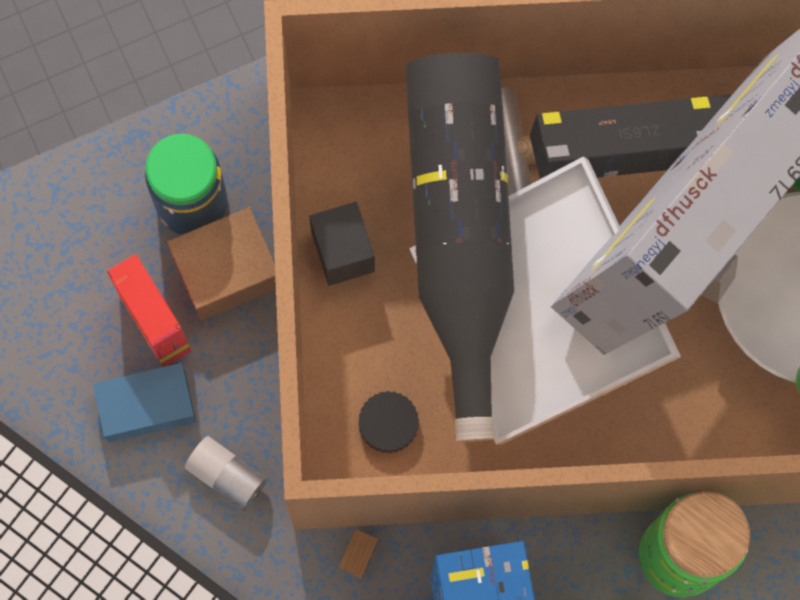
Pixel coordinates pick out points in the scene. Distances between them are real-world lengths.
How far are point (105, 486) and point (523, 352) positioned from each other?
369 millimetres

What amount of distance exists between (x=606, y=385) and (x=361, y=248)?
245 millimetres

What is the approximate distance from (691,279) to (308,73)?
0.473m

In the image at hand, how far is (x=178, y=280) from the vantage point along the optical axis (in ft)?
5.567

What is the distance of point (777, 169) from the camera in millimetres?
1394

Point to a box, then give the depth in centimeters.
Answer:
(224, 263), 165.7 centimeters

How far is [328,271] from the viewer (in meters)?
1.648

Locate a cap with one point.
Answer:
(388, 422)

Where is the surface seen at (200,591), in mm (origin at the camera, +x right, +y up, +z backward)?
(-163, -238, -1615)

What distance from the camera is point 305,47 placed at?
1.645m

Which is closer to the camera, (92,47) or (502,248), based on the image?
(502,248)

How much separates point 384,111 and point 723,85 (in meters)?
0.299

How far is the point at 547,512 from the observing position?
1.629 m

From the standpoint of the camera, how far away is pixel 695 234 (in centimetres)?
137.4

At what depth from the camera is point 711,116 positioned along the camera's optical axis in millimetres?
1611

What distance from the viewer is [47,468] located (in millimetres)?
1642

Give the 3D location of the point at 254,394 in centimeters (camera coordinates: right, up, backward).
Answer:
(-12.3, -8.0, -167.3)

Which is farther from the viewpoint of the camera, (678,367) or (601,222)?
(678,367)

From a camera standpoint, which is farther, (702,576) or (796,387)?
(796,387)
